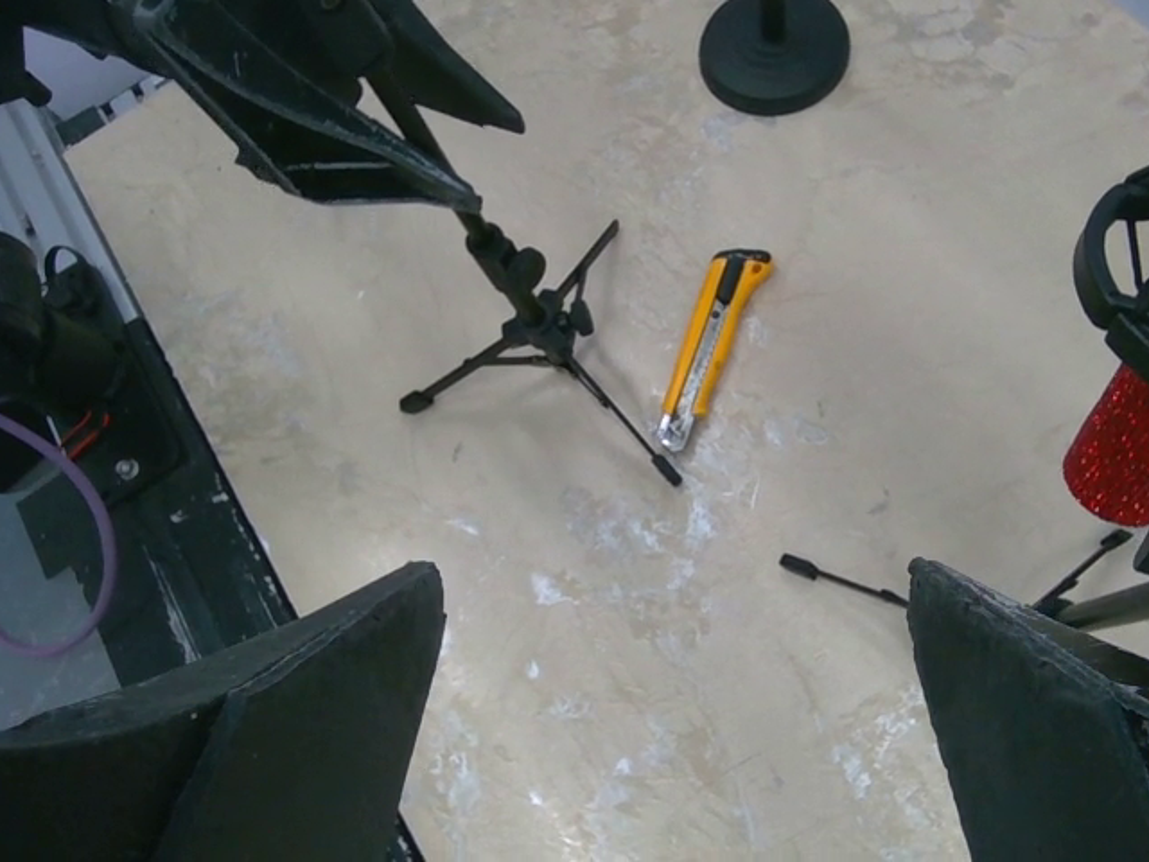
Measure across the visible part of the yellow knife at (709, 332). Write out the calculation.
Real size ≈ 13.8 cm
Opposite edges: (660, 440), (749, 249)
Size in the image = sqrt((749 - 660)^2 + (440 - 249)^2) = 211 px
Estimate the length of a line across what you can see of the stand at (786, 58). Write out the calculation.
Real size ≈ 10.5 cm
Opposite edges: (701, 58), (848, 58)
Size in the image = 848 - 701 = 147 px
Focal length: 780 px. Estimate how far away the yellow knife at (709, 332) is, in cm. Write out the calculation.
Distance = focal length * real size / size in the image = 780 * 13.8 / 211 = 51.0 cm
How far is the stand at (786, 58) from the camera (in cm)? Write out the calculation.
Distance = focal length * real size / size in the image = 780 * 10.5 / 147 = 55.7 cm
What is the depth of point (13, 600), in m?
0.511
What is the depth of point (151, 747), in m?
0.066
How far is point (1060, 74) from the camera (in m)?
0.540
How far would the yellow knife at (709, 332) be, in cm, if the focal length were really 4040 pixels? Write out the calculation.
Distance = focal length * real size / size in the image = 4040 * 13.8 / 211 = 264.2 cm
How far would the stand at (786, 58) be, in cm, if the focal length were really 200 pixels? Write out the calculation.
Distance = focal length * real size / size in the image = 200 * 10.5 / 147 = 14.3 cm
